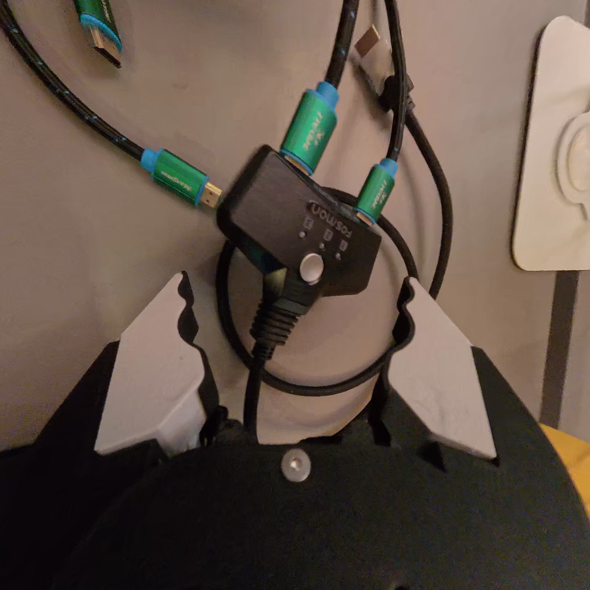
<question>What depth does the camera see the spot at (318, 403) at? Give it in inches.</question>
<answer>Close to 7.9 in.</answer>
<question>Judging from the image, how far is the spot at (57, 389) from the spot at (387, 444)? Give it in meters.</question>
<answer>0.230 m</answer>
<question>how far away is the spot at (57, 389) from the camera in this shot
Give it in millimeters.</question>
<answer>About 141 mm from the camera.</answer>
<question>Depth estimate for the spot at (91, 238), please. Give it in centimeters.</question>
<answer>Close to 13.8 cm.</answer>
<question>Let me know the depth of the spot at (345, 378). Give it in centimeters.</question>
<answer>The camera is 20.6 cm from the spot at (345, 378).</answer>
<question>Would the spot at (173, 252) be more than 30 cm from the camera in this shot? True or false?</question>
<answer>false</answer>
